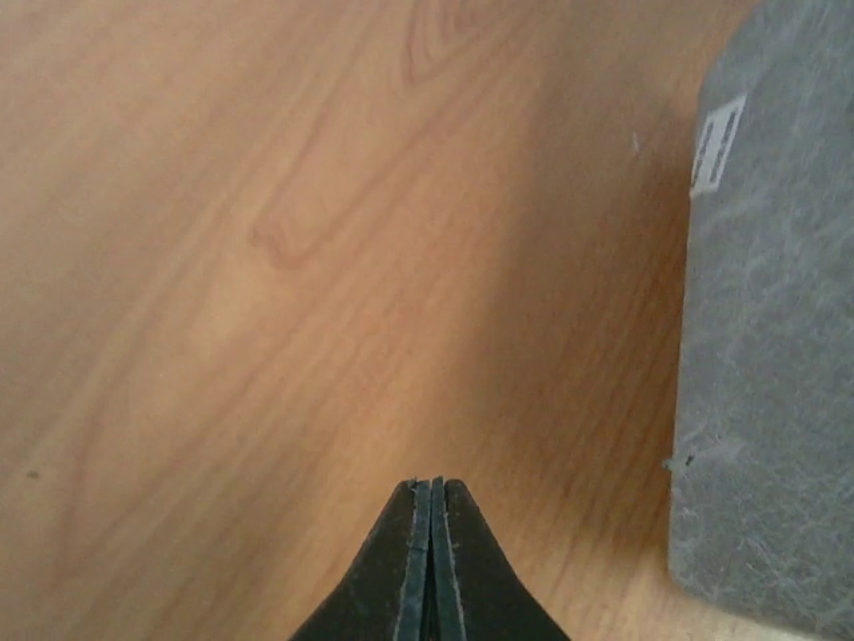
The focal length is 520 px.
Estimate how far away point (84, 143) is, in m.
0.20
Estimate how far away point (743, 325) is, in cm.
11.3
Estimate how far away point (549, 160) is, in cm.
18.8
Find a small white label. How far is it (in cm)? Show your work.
Location: (718, 130)
Endpoints: (698, 194), (728, 103)
Size in pixels = sqrt((728 - 698)^2 + (194 - 103)^2) = 96 px
Physical size ≈ 2.6 cm
Depth = focal length * physical size / size in pixels = 520 * 2.6 / 96 = 14.1 cm
